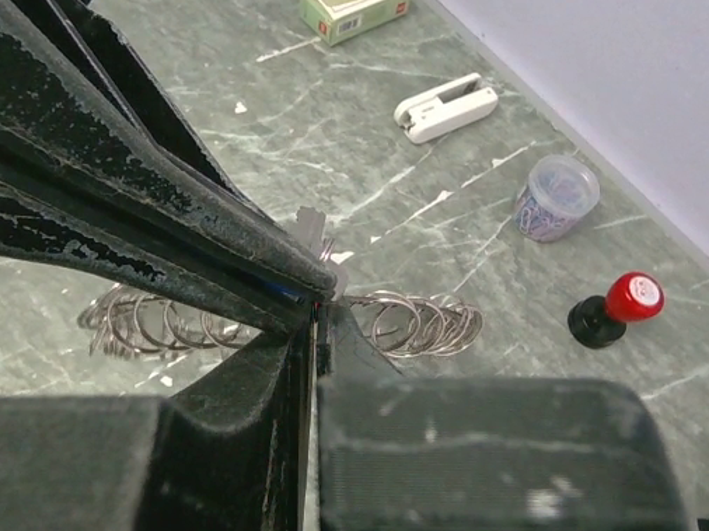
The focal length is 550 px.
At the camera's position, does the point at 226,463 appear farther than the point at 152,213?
No

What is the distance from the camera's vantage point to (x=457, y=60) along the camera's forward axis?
0.59 m

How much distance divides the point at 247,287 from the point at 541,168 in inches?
16.76

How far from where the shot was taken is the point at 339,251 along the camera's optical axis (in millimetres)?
462

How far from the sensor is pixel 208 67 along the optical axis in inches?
20.70

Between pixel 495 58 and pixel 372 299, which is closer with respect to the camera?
pixel 372 299

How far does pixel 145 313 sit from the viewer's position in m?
0.41

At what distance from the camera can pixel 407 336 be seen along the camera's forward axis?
435 mm

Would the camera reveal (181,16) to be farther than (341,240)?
Yes

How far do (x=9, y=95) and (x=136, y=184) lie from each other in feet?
0.06

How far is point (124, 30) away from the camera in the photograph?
52.9cm

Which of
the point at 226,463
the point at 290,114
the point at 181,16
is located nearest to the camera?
the point at 226,463

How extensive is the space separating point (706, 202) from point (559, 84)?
0.18m

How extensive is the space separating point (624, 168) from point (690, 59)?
0.13 m

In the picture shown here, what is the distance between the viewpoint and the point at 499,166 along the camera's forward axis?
0.53m

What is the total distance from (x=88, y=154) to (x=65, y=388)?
0.36 meters

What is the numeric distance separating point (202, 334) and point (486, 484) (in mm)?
398

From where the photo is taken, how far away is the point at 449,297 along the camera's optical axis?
1.513 ft

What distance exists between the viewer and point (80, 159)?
7.1 centimetres

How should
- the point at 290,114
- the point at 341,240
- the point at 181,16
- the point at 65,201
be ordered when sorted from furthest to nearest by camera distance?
the point at 181,16, the point at 290,114, the point at 341,240, the point at 65,201

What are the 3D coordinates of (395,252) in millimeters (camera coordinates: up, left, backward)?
(11, -35, -471)

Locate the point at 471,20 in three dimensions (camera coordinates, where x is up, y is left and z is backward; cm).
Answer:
(28.5, -13.6, -62.6)

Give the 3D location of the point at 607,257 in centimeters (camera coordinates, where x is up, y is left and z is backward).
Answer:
(0.8, -23.1, -50.8)
